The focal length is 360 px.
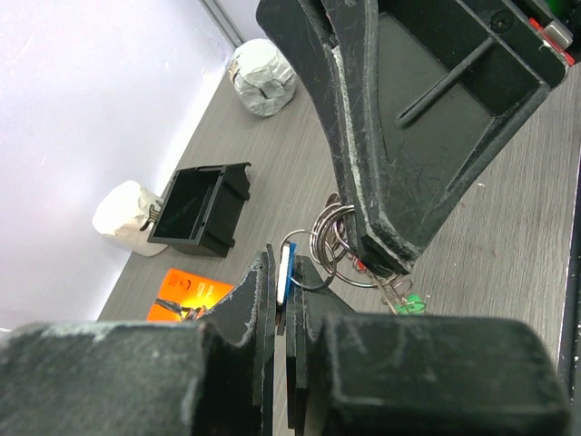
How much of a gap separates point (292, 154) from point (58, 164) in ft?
1.35

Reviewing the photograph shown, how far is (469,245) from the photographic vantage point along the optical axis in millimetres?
422

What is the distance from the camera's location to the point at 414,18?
113 mm

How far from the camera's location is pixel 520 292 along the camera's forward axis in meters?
0.38

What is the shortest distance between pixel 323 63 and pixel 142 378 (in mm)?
116

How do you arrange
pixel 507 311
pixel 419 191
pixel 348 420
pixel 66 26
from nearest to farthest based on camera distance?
pixel 348 420 < pixel 419 191 < pixel 507 311 < pixel 66 26

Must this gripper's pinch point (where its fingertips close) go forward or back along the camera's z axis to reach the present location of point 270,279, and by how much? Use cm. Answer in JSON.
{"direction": "back", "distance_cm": 3.8}

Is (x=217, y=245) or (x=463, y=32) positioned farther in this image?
(x=217, y=245)

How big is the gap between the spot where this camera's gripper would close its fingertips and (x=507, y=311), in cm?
33.2

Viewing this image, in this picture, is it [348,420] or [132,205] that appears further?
[132,205]

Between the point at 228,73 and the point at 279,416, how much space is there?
0.75m

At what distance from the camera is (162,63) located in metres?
0.76

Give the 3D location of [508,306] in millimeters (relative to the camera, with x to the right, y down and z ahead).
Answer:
(231, 92, 375)

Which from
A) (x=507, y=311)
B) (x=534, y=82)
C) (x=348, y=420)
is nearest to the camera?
(x=348, y=420)

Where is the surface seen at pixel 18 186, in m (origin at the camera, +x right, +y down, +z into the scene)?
(-0.445, -0.054, 0.574)

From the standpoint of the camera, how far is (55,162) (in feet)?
2.02

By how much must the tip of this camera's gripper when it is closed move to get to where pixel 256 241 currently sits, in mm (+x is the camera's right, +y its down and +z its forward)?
(-53, 16, 431)

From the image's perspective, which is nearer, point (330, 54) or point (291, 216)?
point (330, 54)

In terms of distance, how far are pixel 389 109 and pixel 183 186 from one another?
60.0cm

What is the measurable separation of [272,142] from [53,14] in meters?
0.42

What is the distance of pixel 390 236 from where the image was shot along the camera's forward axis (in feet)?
0.26

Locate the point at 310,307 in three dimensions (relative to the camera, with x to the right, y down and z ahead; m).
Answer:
(0.005, 0.021, 0.088)

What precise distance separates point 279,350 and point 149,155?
1.664 ft

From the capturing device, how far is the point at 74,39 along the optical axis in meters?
0.62

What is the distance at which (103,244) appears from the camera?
69.5 cm

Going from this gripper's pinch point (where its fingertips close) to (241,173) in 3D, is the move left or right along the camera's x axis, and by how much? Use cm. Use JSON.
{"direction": "left", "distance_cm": 8.2}

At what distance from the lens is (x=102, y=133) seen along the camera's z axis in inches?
26.49
